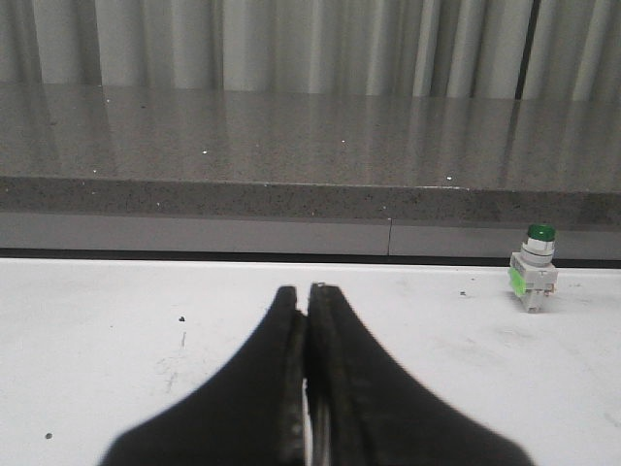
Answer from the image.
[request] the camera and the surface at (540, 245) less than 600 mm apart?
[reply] Yes.
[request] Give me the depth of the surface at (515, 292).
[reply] About 466 mm.
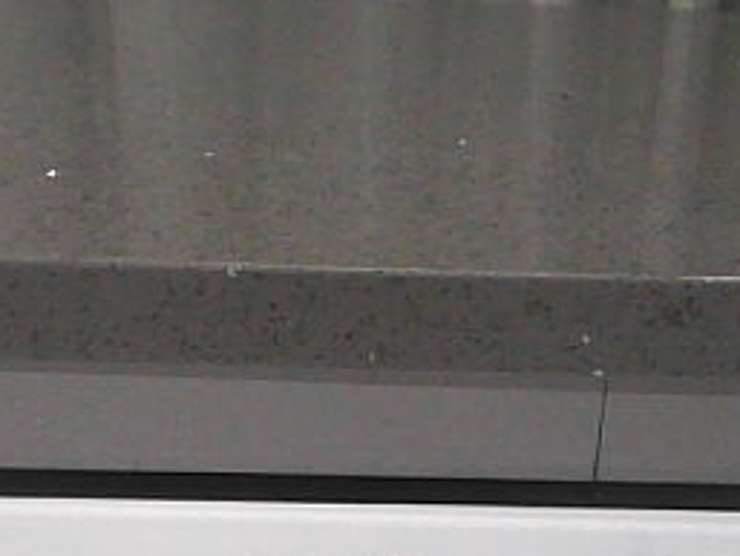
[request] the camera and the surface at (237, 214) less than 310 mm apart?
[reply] No.
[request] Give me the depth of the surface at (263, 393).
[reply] About 532 mm.
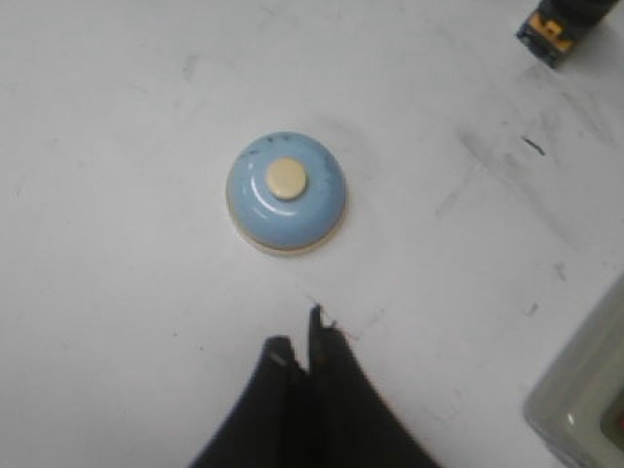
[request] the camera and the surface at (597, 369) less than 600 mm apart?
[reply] Yes.
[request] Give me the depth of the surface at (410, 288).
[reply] About 344 mm.
